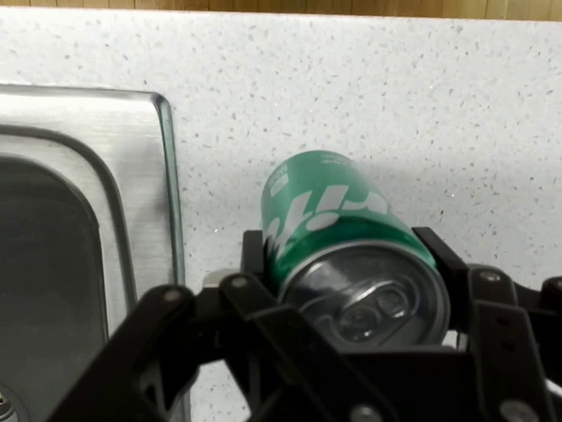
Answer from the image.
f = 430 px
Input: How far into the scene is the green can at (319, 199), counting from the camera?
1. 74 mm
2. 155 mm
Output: 2
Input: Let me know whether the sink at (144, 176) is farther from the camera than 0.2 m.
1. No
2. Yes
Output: 2
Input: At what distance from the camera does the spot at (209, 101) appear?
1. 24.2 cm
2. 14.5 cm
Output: 1
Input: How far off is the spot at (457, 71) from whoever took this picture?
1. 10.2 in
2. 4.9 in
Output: 1
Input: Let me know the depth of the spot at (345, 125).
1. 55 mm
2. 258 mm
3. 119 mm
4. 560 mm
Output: 2
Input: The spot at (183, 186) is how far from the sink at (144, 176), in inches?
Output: 0.9 in
